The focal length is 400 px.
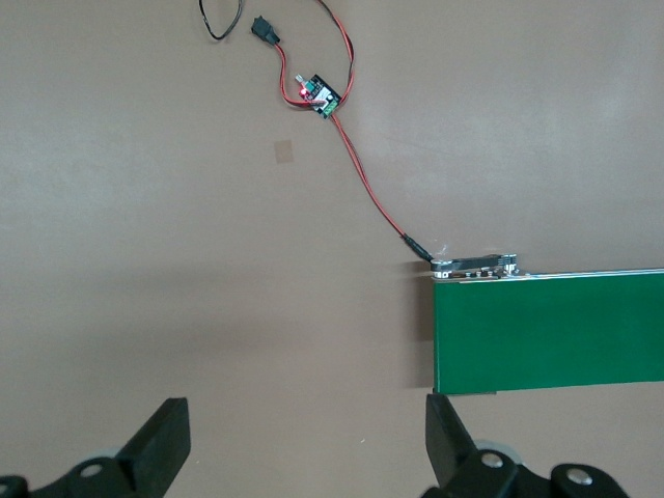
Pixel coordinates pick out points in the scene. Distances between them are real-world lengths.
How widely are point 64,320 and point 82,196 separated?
17.7 centimetres

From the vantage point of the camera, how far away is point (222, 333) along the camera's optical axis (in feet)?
1.88

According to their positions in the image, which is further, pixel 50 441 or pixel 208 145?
pixel 50 441

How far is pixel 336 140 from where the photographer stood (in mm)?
545

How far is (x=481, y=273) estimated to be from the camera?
517mm

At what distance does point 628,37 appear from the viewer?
21.26 inches

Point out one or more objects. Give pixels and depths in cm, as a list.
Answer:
- small board [321, 97]: 52.7 cm

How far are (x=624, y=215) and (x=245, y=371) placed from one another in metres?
0.59

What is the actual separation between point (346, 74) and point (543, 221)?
34.3cm

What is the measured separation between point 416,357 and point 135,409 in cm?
41.8

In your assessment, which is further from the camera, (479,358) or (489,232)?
(489,232)

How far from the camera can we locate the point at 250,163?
54.6 centimetres

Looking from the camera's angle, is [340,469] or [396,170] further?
[340,469]

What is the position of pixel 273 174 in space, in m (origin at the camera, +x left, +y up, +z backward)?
(0.084, 0.107, -0.548)

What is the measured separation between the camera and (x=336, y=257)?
1.855ft

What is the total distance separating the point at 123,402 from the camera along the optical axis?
0.58 metres

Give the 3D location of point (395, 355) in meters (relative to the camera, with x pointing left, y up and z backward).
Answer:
(-0.088, -0.149, -0.586)

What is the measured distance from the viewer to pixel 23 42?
517mm
